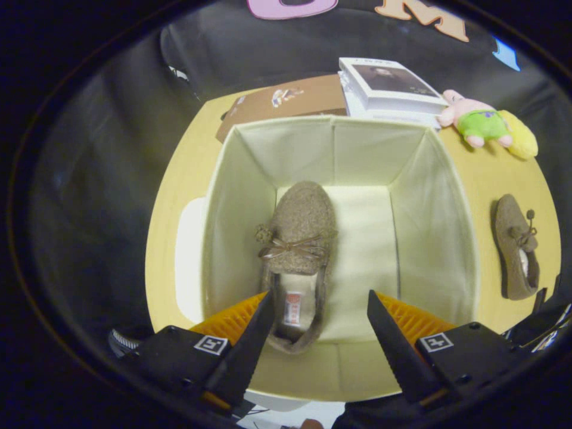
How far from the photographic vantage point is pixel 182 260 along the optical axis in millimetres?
338

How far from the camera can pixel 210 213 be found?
139mm

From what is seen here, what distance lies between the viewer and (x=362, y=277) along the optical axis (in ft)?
0.779

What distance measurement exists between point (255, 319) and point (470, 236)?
0.155 meters

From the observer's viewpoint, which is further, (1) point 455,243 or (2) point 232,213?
(2) point 232,213

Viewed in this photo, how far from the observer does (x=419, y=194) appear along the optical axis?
172 millimetres

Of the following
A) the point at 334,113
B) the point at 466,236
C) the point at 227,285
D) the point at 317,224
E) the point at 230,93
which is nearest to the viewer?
the point at 466,236

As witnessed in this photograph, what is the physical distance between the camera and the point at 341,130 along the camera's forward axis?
0.168 meters

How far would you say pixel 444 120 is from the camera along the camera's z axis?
0.288 metres

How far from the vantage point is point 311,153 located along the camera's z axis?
21.1 centimetres

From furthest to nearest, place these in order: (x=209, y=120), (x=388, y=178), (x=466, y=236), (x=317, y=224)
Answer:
(x=209, y=120), (x=388, y=178), (x=317, y=224), (x=466, y=236)

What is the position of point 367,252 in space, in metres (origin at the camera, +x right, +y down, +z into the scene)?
(0.111, 0.060, 0.248)

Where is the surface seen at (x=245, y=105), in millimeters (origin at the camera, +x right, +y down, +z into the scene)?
(-107, -284, 379)

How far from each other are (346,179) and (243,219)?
0.158 m

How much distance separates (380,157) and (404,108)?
0.174 meters

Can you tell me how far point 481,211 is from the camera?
0.228 meters

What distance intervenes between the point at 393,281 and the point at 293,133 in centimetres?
24.6

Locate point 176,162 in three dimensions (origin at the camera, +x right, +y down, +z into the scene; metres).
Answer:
(-0.317, -0.166, 0.470)

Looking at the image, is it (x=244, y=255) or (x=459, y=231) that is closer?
(x=459, y=231)

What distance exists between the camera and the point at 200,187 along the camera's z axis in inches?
15.61

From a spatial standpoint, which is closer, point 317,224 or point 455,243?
point 455,243

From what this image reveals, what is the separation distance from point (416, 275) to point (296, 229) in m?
0.149

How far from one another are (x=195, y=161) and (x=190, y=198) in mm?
122
